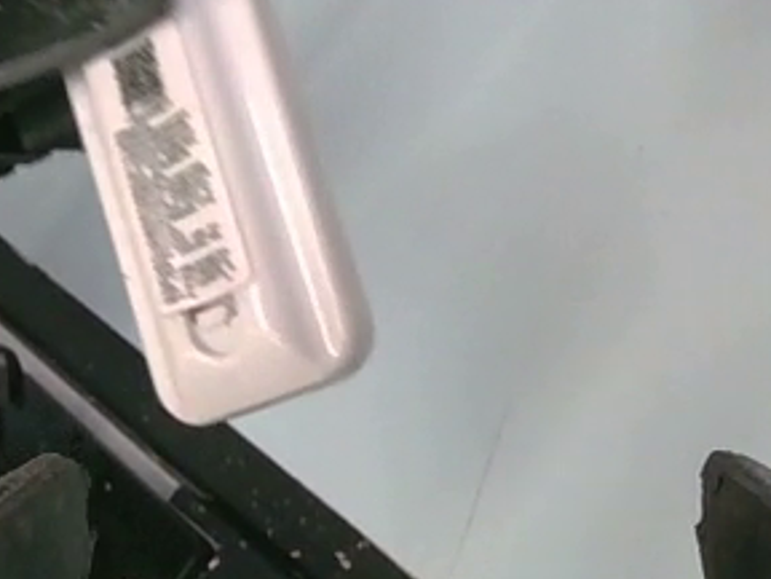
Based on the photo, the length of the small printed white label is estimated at 5 cm.
